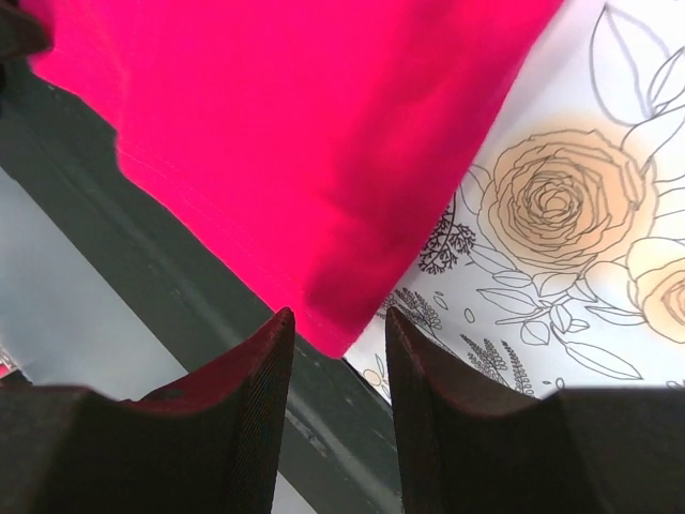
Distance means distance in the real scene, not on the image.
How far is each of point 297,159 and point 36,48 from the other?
132 millimetres

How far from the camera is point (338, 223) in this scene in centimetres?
14.4

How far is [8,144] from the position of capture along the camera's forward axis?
27.0 centimetres

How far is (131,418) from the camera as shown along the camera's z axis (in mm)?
42

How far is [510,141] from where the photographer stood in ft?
0.359

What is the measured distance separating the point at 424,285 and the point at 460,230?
0.082 ft

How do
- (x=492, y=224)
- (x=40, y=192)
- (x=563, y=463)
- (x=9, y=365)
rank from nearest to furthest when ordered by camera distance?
(x=563, y=463), (x=492, y=224), (x=40, y=192), (x=9, y=365)

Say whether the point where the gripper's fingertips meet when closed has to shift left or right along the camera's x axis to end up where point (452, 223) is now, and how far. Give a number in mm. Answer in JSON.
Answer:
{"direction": "right", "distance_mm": 35}

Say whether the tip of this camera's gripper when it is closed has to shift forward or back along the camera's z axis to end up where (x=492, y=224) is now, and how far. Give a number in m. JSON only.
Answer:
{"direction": "back", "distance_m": 0.028}

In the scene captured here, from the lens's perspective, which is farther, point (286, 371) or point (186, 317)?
point (186, 317)

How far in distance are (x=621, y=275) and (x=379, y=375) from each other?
0.098 m

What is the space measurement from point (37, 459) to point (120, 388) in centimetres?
37.7

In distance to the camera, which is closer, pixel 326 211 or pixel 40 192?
pixel 326 211

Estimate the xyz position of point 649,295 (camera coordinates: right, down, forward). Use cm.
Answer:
(7.9, 0.9, 10.7)

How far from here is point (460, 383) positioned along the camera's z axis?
0.269ft

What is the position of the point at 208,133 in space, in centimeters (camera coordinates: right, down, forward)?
(-5.0, -4.7, 15.4)

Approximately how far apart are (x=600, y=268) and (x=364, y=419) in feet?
0.411

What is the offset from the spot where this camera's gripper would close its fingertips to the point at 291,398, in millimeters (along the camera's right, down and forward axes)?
(-25, 52, 69)

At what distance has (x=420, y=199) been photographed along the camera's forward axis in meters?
0.128

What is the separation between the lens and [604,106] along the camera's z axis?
95 millimetres

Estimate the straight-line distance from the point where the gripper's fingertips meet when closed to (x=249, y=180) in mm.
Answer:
60

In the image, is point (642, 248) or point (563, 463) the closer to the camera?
point (563, 463)

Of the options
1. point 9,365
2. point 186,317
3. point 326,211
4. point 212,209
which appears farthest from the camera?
point 9,365

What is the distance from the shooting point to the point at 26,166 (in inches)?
10.64

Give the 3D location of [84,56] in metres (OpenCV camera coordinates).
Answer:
(-0.108, -0.086, 0.173)

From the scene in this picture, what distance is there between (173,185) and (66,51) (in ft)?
0.242

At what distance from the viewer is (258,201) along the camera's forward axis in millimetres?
160
